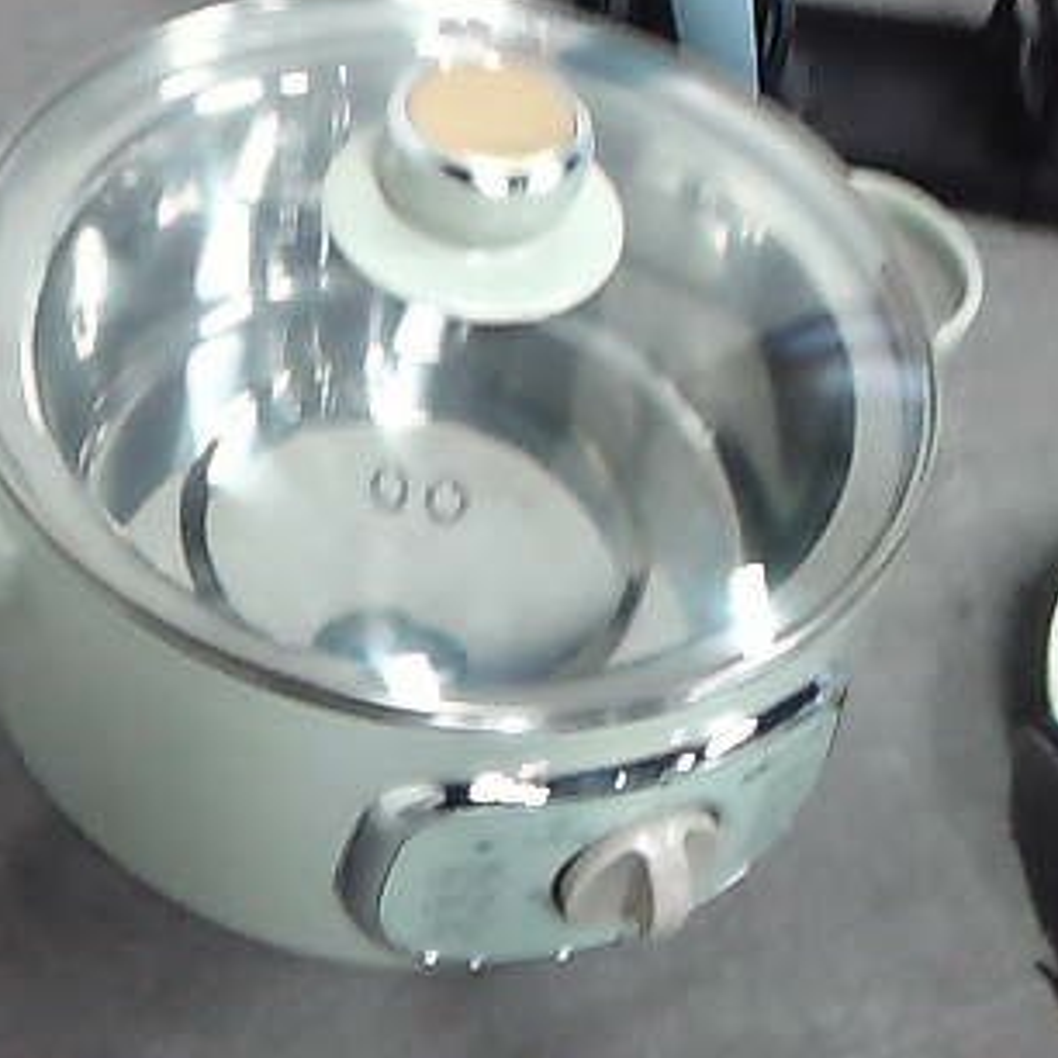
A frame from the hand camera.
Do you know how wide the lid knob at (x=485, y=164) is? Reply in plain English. I'd say 4.8 cm.
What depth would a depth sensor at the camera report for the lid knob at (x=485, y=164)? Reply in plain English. Its depth is about 34.1 cm.
